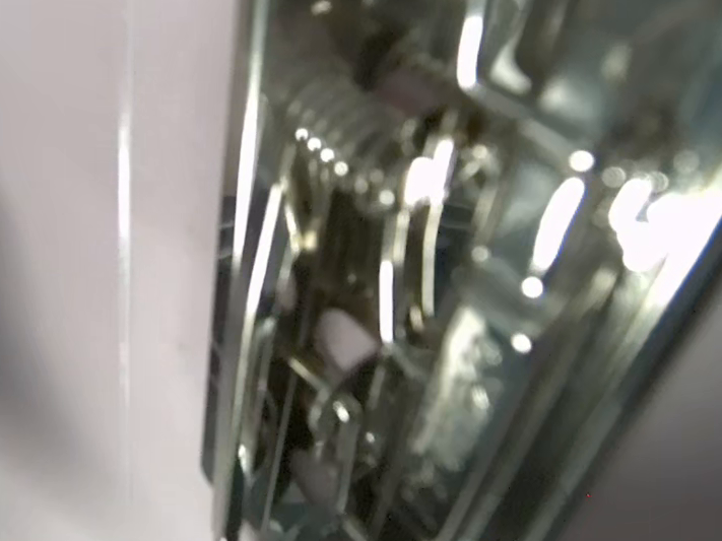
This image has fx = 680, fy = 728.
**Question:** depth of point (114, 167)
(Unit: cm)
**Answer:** 7.6 centimetres.

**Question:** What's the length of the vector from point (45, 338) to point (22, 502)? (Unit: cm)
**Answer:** 6.4 centimetres.

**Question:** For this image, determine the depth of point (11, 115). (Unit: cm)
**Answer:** 8.1 centimetres.

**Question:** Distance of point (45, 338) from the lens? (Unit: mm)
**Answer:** 107 millimetres.

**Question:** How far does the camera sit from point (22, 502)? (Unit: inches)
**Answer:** 5.9 inches.

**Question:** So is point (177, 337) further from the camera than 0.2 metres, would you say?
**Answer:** No.

